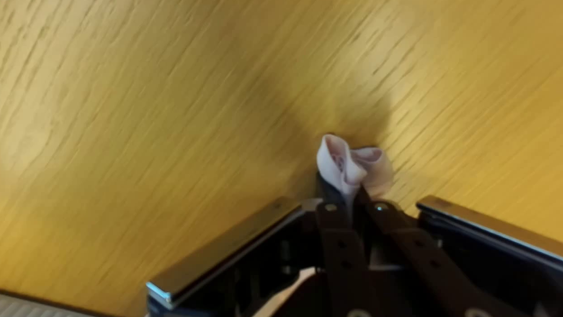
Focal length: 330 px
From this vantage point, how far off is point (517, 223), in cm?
18.5 cm
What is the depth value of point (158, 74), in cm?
14.9 cm
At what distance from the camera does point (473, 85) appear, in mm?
155 mm
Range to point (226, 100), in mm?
154 mm
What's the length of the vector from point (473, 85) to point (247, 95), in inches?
4.2 in
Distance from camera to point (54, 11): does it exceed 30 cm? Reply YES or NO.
NO
